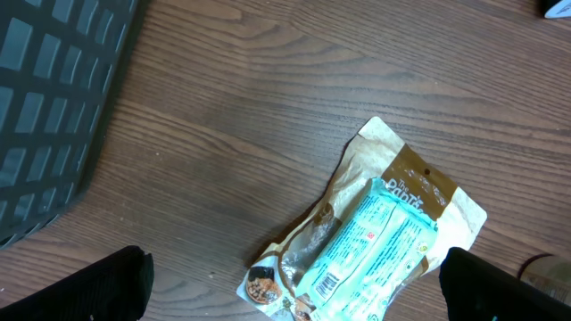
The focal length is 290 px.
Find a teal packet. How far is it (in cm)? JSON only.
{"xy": [379, 245], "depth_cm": 25.2}
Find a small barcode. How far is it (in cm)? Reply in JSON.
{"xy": [327, 284], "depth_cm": 25.6}
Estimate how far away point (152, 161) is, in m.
0.299
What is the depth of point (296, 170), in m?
0.301
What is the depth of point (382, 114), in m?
0.299
